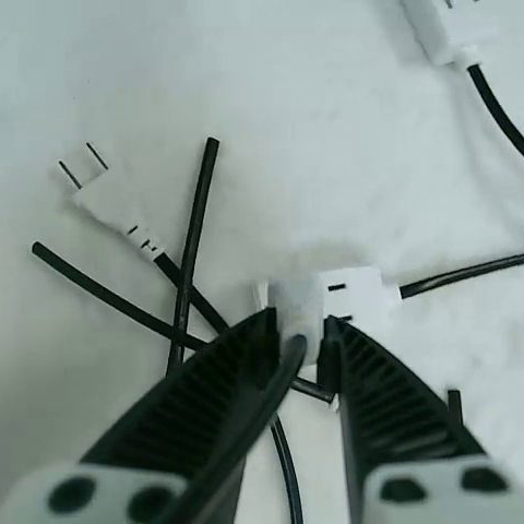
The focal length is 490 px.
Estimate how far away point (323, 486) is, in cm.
18.6
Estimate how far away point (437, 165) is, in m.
0.21
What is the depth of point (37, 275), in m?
0.19
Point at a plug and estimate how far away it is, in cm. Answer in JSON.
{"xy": [450, 27], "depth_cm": 21.5}
